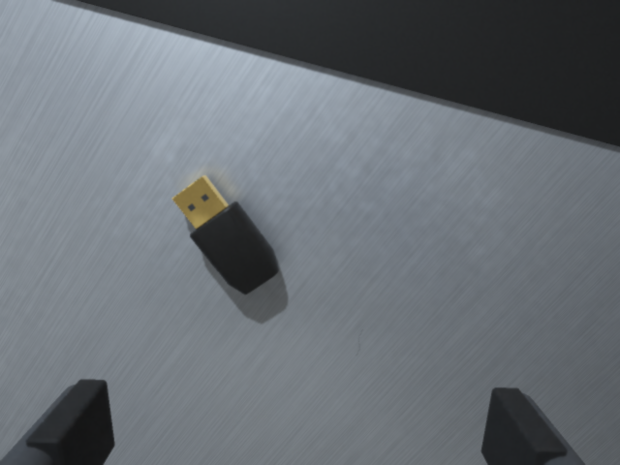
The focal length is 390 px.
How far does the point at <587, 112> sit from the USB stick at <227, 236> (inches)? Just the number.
4.6
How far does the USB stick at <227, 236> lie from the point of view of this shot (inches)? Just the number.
4.7
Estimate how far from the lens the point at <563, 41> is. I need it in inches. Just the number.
4.5
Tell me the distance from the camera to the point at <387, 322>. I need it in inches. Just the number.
5.5
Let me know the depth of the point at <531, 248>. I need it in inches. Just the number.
5.2
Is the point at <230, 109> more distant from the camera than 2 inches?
Yep.
